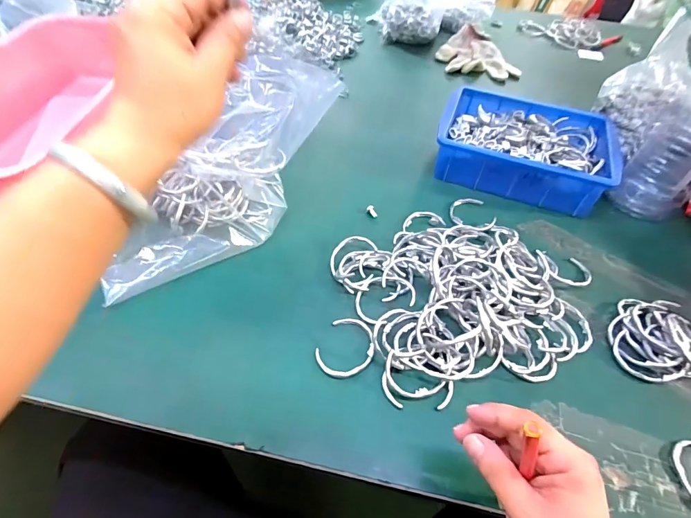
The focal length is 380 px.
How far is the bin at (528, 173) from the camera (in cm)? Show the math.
Edges: (437, 128), (622, 174)
True size: about 29.3 cm
Size in the image = sqrt((622 - 437)^2 + (174 - 128)^2) = 191 px
Distance = focal length * true size / size in the image = 380 * 29.3 / 191 = 58.3 cm
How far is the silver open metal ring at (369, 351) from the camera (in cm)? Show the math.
Edges: (344, 318), (344, 378)
True size: about 6.2 cm
Size in the image = 378 - 318 = 60 px
Distance = focal length * true size / size in the image = 380 * 6.2 / 60 = 39.3 cm
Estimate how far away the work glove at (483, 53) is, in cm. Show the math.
Edges: (465, 24), (517, 78)
True size: about 16.7 cm
Size in the image = sqrt((517 - 465)^2 + (78 - 24)^2) = 75 px
Distance = focal length * true size / size in the image = 380 * 16.7 / 75 = 84.6 cm
